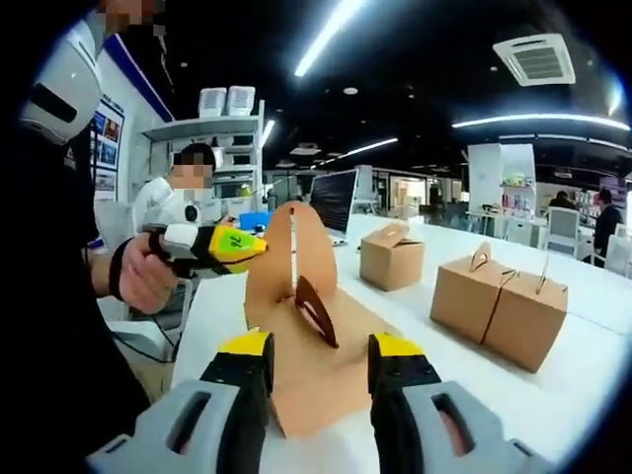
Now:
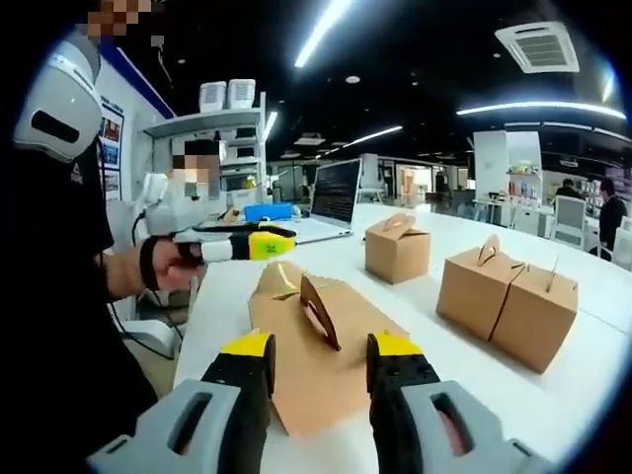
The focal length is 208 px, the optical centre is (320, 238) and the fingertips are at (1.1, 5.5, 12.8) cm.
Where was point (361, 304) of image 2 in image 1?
[358, 309]
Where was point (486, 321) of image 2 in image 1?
[478, 324]
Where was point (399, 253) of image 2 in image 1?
[393, 261]
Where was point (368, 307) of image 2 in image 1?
[365, 312]
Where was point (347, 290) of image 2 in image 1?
[342, 296]
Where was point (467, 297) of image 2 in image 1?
[460, 302]
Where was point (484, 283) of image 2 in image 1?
[476, 288]
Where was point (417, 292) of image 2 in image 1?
[410, 299]
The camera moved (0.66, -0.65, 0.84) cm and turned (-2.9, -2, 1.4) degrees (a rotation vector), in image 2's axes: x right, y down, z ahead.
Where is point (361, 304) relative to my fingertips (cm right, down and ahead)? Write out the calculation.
Match in image 1: (358, 309)
Lens distortion: small
With the camera's turn undone = (358, 309) rotated by (2.9, 2, -1.4) degrees = (366, 297)
Shift in y = 297 - 304 = -7 px, too small to triangulate
Depth by eye ~ 16.1 cm
Right of the camera ~ 3.3 cm
Down from the camera ~ 5.4 cm
From the fingertips = (right, down, depth) - fingertips = (3.3, 5.4, 16.1) - (1.1, 5.5, 12.8) = (2.2, -0.1, 3.3) cm
Between the fingers? no
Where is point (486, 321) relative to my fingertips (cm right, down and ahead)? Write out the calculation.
Match in image 1: (478, 324)
Lens distortion: large, but it has little effect on this depth
With the camera's turn undone = (478, 324) rotated by (2.9, 2, -1.4) degrees = (489, 310)
Shift in y = 310 - 321 = -11 px
Pixels from centre = 310 - 238 = 72 px
Depth = (focal length * move down - pixels from centre * move ahead) / shift = (208 * (-0.65) - 72 * 0.84) / (-11) = (-135.2 - 60.48) / (-11) = -195.68 / (-11) = 17.8 cm
Right of the camera ~ 20.2 cm
Down from the camera ~ 10.1 cm
From the fingertips = (right, down, depth) - fingertips = (20.2, 10.1, 17.8) - (1.1, 5.5, 12.8) = (19.1, 4.6, 5.0) cm
Between the fingers? no
